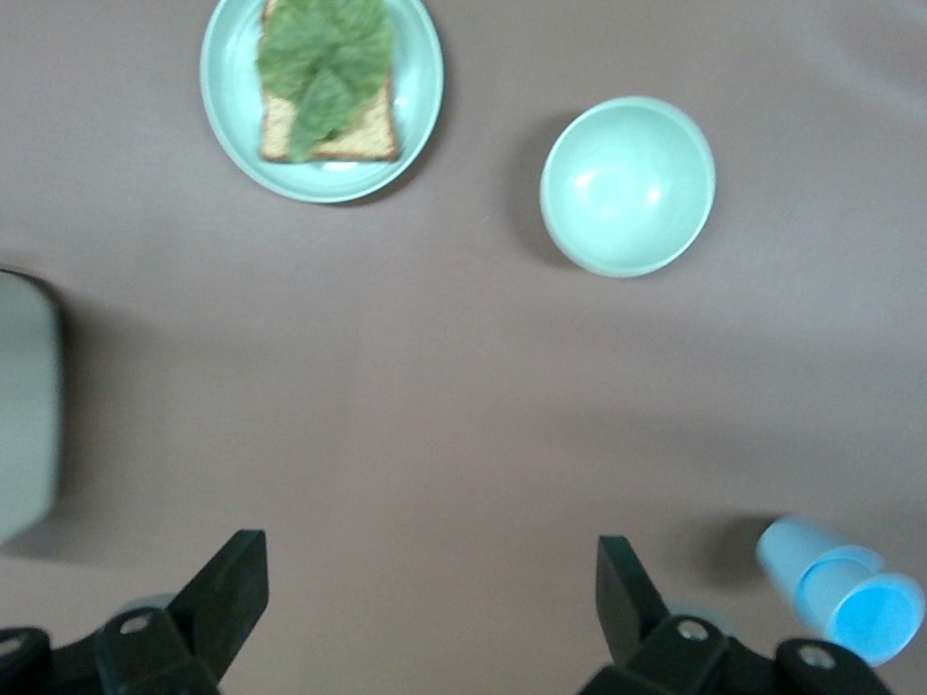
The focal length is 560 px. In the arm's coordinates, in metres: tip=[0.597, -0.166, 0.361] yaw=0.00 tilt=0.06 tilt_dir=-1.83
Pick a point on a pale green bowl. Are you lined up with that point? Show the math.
Pale green bowl: pixel (629, 173)
Spot straight below the gripper: (462, 365)
Gap right in the picture ~ 0.149 m
Gap up in the picture ~ 0.168 m
Picture right, in the arm's axes = (cos(yaw), sin(yaw)) = (cos(0.00), sin(0.00)) = (1.000, 0.000)
Picture up, in the arm's axes = (-sin(yaw), cos(yaw)) = (0.000, 1.000)
Move = gap right * picture right + gap up * picture up = 0.149 * (1.000, 0.000) + 0.168 * (0.000, 1.000) = (0.149, 0.168) m
Goal = tip + move = (0.597, -0.166) + (0.149, 0.168) = (0.746, 0.002) m
Length of the move = sqrt(0.149**2 + 0.168**2) = 0.225 m
Lined up (within 0.02 m)? 0.225 >= 0.02, so no
